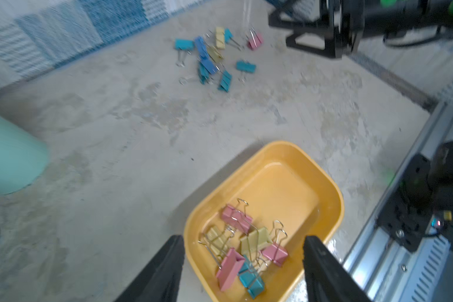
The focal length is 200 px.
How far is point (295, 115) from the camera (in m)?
0.459
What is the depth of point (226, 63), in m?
0.513
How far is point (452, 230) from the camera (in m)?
0.362
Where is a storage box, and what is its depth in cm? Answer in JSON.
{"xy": [280, 181], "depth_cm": 38.2}
